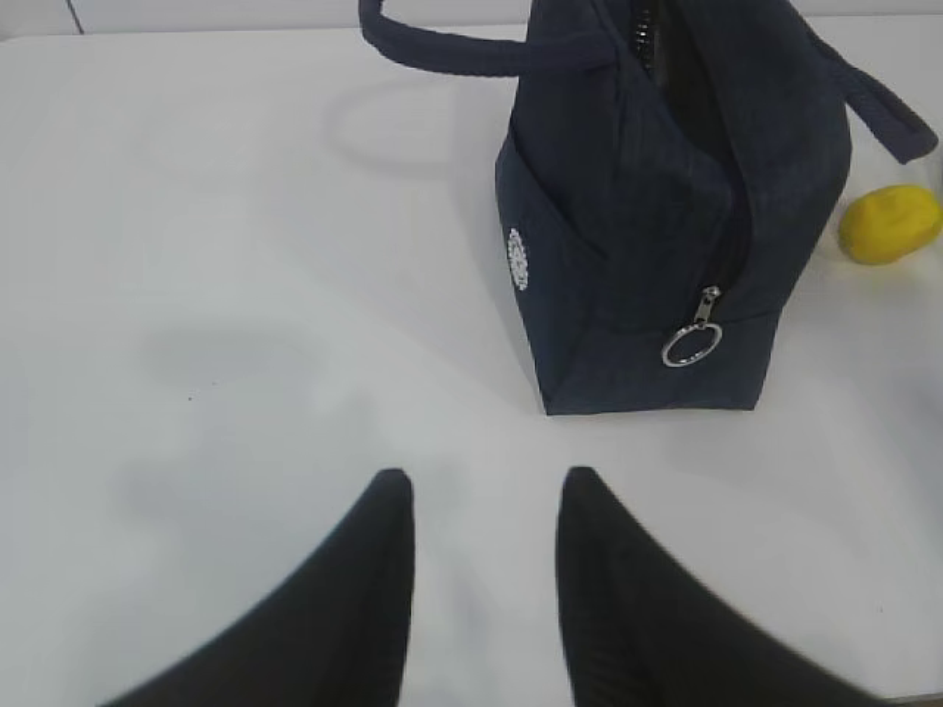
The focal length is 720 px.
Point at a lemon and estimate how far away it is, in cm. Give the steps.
Pixel: (892, 221)
Opposite edges: (873, 191), (906, 254)
Span in pixels = √((906 - 873)² + (254 - 191)²) = 71 px
True span ≈ 4.6 cm
Distance from the camera = focal length × true span / span in pixels = 720 × 4.6 / 71 = 46.6 cm
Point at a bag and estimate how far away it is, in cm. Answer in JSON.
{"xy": [675, 155], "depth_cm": 30.3}
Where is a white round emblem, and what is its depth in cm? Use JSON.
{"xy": [516, 243], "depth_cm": 40.7}
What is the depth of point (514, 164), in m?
0.389
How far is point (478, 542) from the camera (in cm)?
37.7
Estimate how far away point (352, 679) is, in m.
0.069
